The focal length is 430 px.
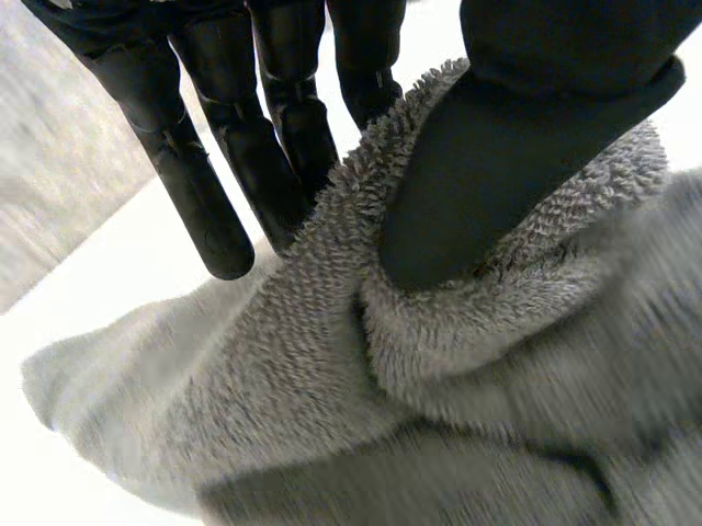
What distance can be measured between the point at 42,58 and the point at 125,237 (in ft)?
0.83

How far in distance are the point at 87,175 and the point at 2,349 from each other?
0.25m

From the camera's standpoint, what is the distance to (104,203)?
2.002ft

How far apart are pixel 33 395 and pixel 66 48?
0.46 metres

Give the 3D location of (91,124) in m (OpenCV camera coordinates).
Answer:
(-0.361, -0.198, 0.591)

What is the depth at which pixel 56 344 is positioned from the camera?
1.346 feet

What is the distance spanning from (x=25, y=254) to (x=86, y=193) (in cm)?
11.0

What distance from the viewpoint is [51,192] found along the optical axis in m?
0.56

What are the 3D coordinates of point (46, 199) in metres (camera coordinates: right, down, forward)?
(-0.397, -0.087, 0.555)

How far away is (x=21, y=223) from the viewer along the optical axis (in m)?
0.54

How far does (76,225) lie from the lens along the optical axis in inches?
22.95

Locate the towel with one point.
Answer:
(330,439)

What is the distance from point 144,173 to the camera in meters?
0.65

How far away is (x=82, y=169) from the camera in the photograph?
586 millimetres

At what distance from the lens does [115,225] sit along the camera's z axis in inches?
23.35
